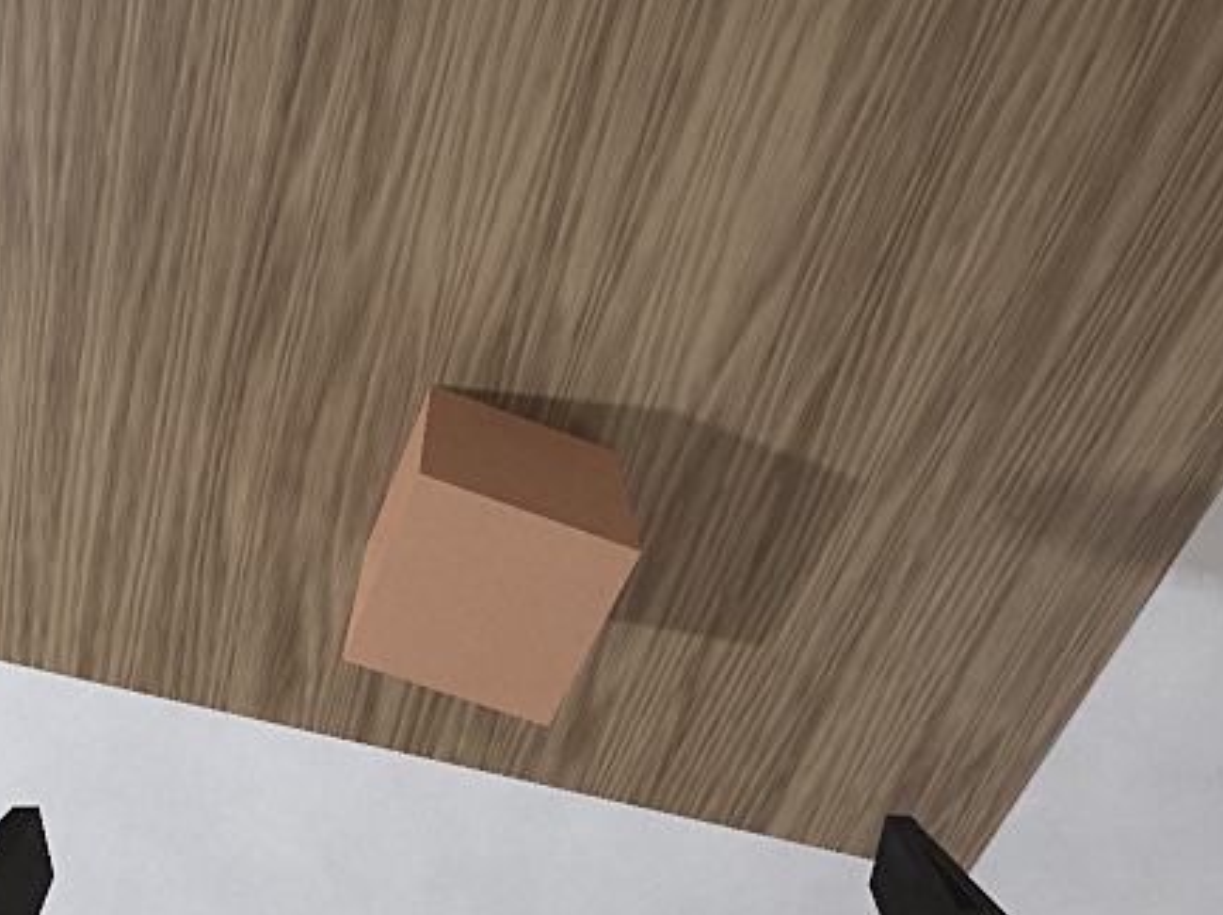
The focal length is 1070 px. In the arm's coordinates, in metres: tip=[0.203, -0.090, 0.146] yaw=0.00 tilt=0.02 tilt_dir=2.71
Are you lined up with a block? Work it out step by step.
Block: at (492, 557)
Where the gripper would land: (472, 509)
Gap right in the image ≈ 0.004 m
Gap up in the image ≈ -0.011 m
Image right, in the arm's axes = (cos(yaw), sin(yaw)) = (cos(0.00), sin(0.00)) = (1.000, 0.000)
Image up, in the arm's axes = (-sin(yaw), cos(yaw)) = (0.000, 1.000)
Move = gap right * image right + gap up * image up = 0.004 * (1.000, 0.000) + (-0.011) * (0.000, 1.000) = (0.004, -0.011) m
Goal = tip + move = (0.203, -0.090) + (0.004, -0.011) = (0.207, -0.101) m
Distance to move = sqrt(0.004^2 + (-0.011)^2) = 0.012 m
Lined up (within 0.02 m)? 0.012 < 0.02, so yes
